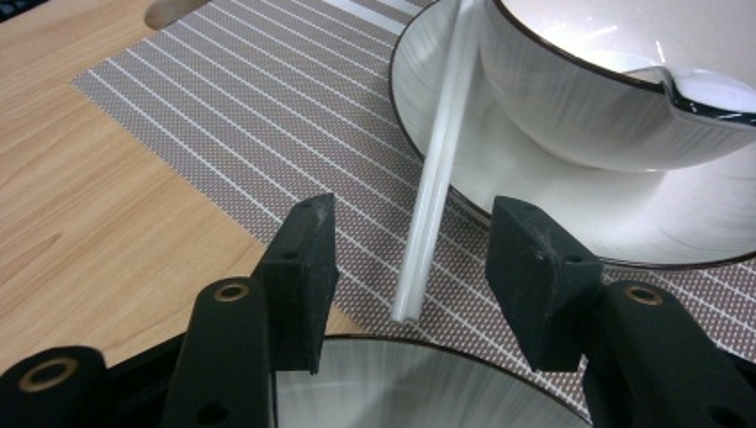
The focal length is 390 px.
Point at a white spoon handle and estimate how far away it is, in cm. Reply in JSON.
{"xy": [437, 179], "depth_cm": 13.5}
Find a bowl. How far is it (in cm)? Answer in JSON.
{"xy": [605, 98], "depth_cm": 11.1}
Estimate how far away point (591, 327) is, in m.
0.071
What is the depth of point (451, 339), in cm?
14.2
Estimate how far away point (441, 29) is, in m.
0.200
